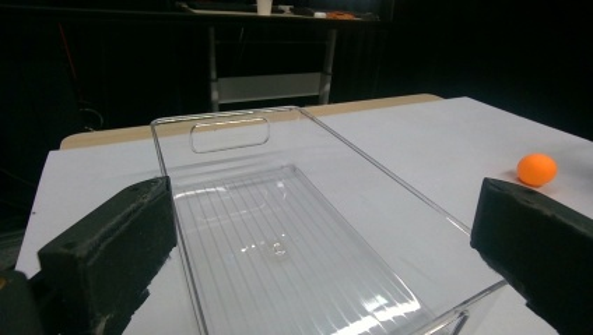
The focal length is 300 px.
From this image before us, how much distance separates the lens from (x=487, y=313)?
227 millimetres

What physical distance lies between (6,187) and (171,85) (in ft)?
2.301

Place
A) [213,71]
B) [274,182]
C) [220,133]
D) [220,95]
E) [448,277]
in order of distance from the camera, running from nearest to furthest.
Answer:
[448,277]
[274,182]
[220,133]
[213,71]
[220,95]

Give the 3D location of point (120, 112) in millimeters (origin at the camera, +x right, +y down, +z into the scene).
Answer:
(-821, -260, 1412)

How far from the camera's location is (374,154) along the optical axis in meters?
0.432

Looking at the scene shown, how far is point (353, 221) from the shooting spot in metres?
0.305

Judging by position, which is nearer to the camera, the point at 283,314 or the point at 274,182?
the point at 283,314

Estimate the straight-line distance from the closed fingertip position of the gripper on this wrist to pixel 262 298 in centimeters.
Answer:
14.3

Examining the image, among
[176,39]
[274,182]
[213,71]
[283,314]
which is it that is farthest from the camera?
[213,71]

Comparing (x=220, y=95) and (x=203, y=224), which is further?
(x=220, y=95)

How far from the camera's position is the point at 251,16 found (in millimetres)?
1245

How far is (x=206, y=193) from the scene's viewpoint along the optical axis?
0.323 meters

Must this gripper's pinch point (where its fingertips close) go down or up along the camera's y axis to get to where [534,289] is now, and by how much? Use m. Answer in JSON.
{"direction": "down", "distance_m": 0.019}

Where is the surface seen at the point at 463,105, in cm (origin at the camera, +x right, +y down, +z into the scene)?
(36.1, -13.5, 65.3)

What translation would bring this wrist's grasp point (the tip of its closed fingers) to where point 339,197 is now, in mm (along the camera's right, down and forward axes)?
(38, 26, 225)

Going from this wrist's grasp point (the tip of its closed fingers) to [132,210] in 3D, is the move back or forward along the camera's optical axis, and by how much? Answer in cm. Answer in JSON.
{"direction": "back", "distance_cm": 4.4}

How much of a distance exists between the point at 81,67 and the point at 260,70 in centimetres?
91.6

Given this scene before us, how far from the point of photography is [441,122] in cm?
56.2

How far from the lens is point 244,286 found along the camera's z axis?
0.749ft

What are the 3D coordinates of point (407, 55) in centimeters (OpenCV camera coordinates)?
(54.0, -54.9, 147.1)

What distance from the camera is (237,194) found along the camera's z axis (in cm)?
32.5

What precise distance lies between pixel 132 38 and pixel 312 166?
1.251 metres

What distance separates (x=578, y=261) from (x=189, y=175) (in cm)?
34.2

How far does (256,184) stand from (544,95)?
36.20 inches

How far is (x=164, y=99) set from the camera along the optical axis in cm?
140.8

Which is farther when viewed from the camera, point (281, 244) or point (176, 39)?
point (176, 39)

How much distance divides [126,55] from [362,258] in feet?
4.635
